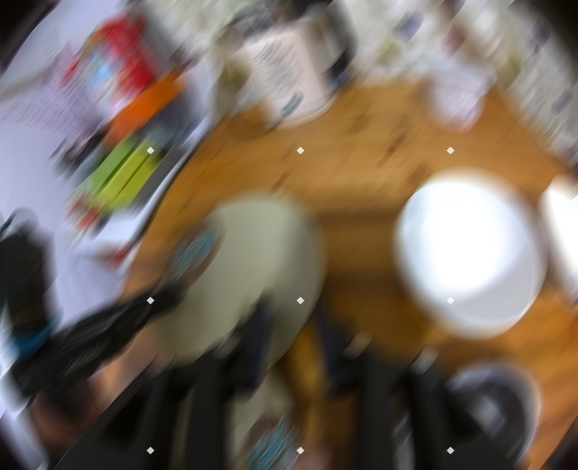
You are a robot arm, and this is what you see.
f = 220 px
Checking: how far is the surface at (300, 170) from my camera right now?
282 mm
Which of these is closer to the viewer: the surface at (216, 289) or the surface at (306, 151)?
The surface at (216, 289)
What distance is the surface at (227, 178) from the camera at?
340 mm
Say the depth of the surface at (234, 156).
376 mm
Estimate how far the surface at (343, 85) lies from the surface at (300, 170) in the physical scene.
322 mm
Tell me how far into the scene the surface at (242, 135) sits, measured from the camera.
414 mm
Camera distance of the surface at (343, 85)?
409 mm
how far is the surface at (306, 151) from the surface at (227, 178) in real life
133 mm
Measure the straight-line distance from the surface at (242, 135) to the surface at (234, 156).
73 mm
